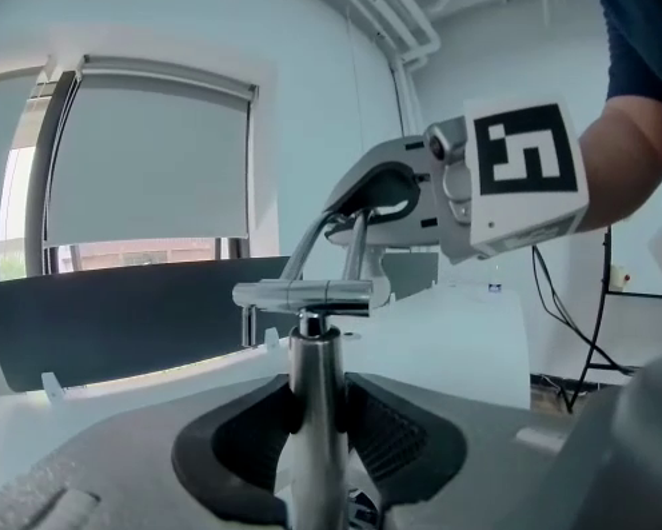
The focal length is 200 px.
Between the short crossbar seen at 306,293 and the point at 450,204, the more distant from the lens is the point at 450,204.
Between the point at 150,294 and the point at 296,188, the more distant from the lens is the point at 296,188.
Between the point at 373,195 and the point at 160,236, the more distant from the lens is the point at 160,236.
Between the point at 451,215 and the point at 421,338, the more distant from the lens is the point at 421,338.
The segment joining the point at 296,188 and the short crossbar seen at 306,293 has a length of 67.9 cm.
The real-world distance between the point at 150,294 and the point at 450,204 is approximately 51.9 cm.
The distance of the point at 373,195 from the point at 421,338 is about 53.2 cm.
